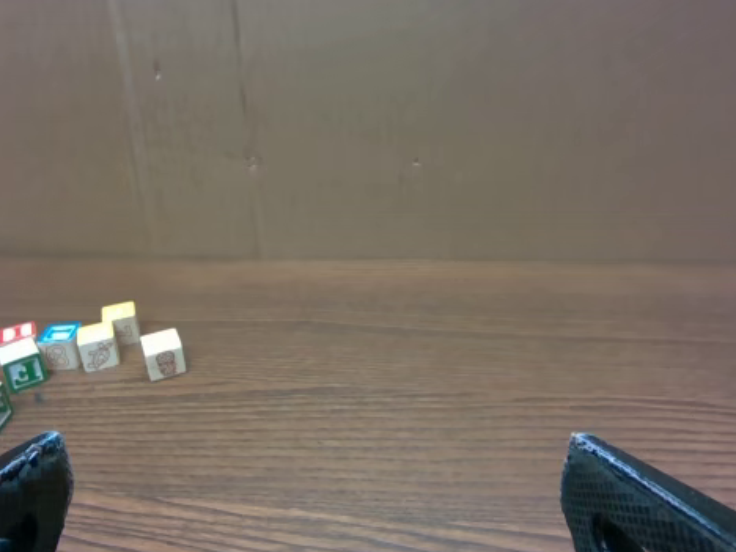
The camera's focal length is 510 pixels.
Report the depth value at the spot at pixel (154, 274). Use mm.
Estimated at 608 millimeters.
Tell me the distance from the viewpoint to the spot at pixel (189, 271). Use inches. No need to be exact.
Estimated at 24 inches.
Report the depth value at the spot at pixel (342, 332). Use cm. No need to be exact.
That's 49 centimeters.
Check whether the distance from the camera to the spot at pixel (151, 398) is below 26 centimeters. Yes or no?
no
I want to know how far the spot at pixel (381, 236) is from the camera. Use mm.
I'd say 627 millimeters.
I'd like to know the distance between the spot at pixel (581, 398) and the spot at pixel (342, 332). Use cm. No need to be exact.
roughly 21 centimeters
